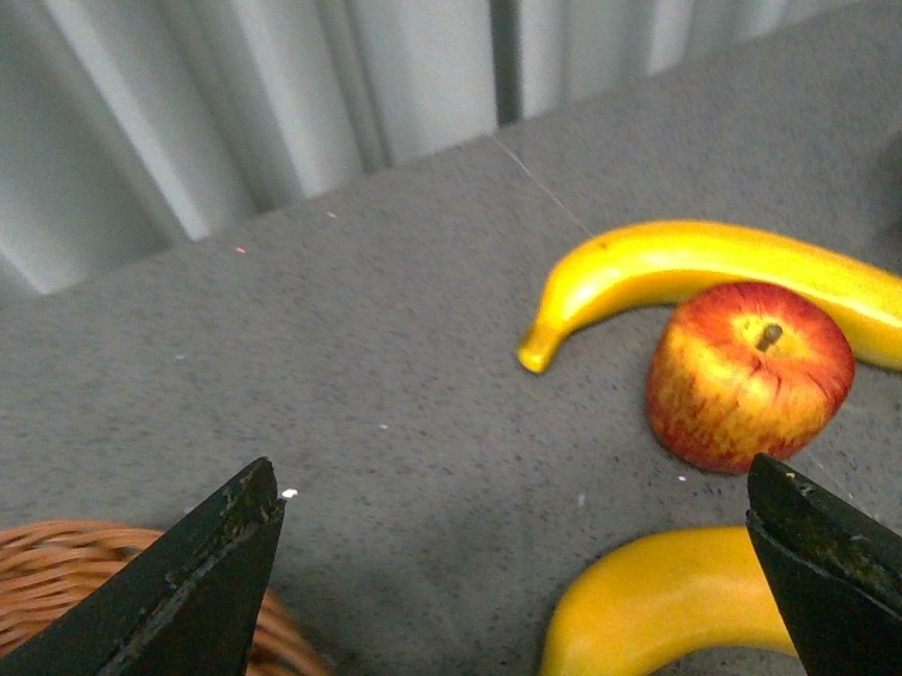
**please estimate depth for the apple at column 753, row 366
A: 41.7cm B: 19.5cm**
B: 19.5cm

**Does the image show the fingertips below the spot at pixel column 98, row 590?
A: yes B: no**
B: no

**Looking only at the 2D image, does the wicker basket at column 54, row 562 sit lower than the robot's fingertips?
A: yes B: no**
A: yes

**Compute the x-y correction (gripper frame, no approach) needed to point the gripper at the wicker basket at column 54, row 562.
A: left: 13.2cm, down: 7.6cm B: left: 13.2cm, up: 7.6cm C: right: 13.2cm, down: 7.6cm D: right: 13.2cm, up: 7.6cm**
A: left: 13.2cm, down: 7.6cm

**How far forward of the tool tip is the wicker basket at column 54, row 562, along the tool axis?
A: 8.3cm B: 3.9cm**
B: 3.9cm

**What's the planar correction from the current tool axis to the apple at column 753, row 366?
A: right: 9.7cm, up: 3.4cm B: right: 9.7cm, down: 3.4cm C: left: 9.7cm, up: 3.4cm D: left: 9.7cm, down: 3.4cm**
B: right: 9.7cm, down: 3.4cm

